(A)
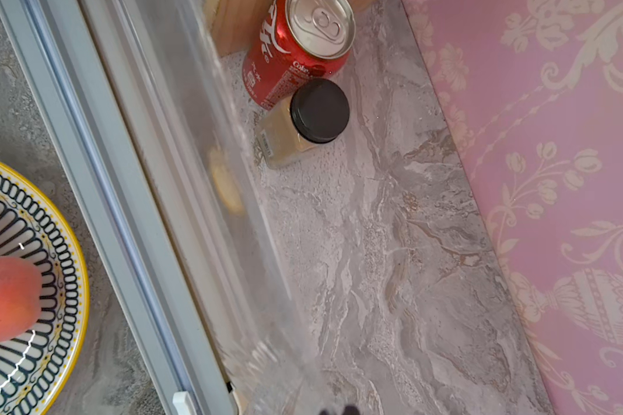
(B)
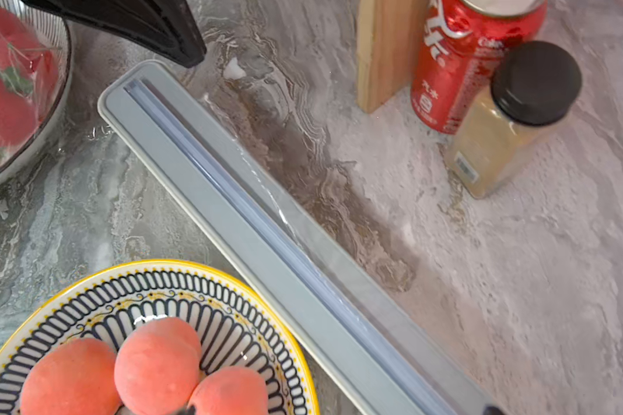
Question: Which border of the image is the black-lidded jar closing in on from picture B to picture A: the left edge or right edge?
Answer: left edge

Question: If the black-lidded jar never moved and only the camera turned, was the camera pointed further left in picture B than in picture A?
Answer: yes

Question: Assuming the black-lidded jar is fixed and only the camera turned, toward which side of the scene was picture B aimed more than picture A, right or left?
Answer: left

